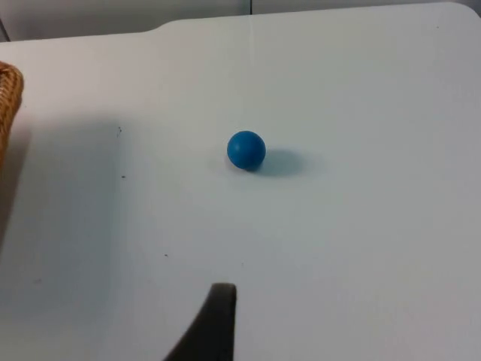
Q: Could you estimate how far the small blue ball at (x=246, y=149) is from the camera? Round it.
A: About 50 cm
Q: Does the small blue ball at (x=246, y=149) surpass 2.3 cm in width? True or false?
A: True
